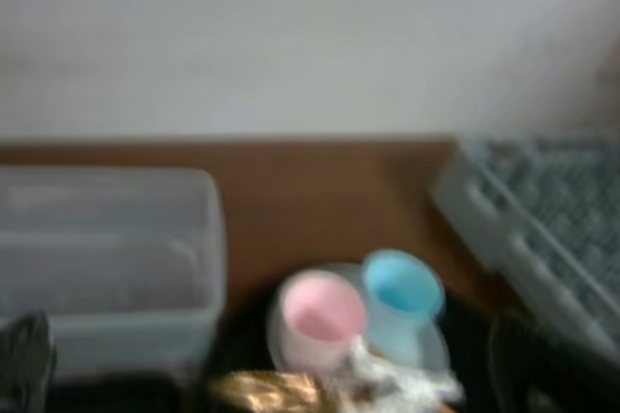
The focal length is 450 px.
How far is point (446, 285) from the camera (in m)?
0.57
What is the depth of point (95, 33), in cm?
60.2
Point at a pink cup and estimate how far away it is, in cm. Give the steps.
Position in the image: (321, 300)
Opposite edges: (323, 271), (323, 372)
Apparent size = 372 - 271 = 101 px
Actual size ~ 9.1 cm
Depth = focal length * actual size / apparent size = 450 * 9.1 / 101 = 40.5 cm
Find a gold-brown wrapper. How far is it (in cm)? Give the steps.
Position in the image: (287, 397)
Opposite edges: (213, 393), (334, 400)
Apparent size = sqrt((334 - 213)**2 + (400 - 393)**2) = 121 px
Actual size ~ 10.9 cm
Depth = focal length * actual size / apparent size = 450 * 10.9 / 121 = 40.5 cm
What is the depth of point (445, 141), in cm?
84.6
